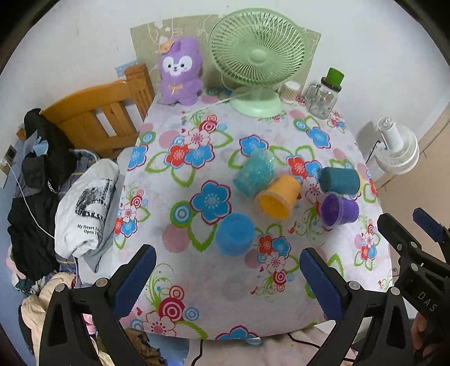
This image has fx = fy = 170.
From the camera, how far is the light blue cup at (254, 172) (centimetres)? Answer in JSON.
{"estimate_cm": 32.3}
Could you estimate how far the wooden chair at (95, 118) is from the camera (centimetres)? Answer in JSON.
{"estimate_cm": 54.5}
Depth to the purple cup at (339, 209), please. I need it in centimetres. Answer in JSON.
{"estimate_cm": 30.5}
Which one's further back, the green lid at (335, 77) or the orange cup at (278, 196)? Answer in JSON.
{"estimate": "green lid"}
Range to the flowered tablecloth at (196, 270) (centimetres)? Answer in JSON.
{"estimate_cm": 30.1}
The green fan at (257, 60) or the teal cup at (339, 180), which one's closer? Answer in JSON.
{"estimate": "green fan"}
